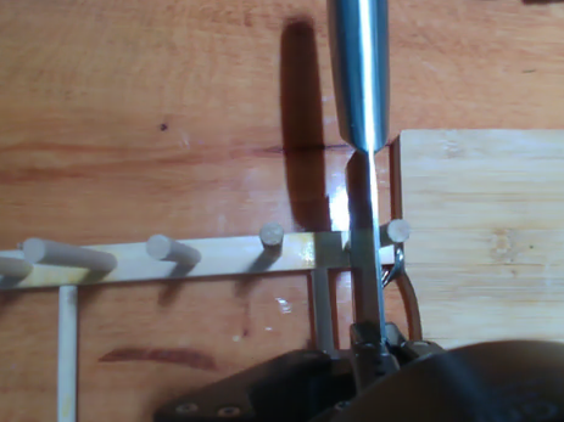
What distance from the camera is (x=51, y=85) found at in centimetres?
32.0

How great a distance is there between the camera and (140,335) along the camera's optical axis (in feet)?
0.984

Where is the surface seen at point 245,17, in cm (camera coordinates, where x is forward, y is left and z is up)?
(33.2, 2.2, 11.7)

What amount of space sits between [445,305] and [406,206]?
0.187ft

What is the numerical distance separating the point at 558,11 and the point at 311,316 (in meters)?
0.241

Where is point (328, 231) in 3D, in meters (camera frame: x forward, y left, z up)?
(0.288, -0.024, -0.011)

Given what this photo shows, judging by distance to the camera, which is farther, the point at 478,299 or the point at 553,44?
the point at 553,44

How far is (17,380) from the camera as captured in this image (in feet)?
0.967

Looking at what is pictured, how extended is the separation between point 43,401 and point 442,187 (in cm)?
24.4

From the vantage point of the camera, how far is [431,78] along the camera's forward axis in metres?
0.331

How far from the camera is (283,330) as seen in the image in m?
0.300

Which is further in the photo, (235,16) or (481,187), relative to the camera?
(235,16)

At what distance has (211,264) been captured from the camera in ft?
0.961

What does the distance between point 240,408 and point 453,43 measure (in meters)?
0.285

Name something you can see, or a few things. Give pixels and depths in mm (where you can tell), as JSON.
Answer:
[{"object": "rack", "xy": [152, 253]}, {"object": "thin blade", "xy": [367, 232]}, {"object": "knife", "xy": [359, 73], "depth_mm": 192}]

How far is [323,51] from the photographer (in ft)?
1.083

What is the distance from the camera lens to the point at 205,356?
0.299 meters
